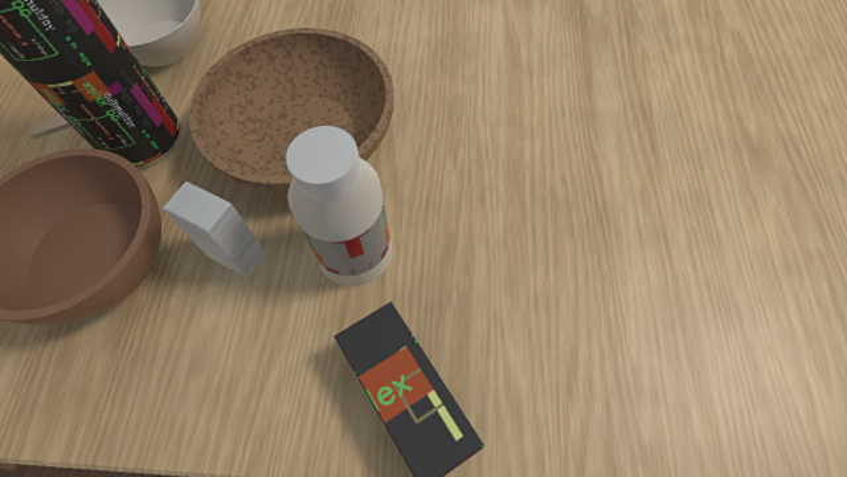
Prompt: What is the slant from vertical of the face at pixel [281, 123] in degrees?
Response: 90

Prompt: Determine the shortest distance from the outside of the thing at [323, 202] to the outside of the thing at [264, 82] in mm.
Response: 10

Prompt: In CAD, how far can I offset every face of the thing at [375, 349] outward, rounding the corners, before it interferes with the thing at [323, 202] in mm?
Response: 25

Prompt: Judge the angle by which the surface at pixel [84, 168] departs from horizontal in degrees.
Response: 78

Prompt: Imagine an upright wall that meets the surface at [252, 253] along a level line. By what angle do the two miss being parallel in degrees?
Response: 0

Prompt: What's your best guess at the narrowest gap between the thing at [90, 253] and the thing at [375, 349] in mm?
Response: 113

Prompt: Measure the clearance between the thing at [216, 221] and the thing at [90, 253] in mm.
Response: 19

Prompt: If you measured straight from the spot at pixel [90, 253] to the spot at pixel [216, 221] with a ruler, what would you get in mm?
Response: 114

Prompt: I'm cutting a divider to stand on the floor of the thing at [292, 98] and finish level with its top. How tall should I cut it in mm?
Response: 33

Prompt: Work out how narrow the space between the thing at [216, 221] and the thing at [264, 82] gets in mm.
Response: 22

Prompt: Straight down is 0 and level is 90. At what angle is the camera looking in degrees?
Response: 27

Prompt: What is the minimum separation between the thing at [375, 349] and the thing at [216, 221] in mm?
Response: 71

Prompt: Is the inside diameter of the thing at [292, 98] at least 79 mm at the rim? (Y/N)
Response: Y

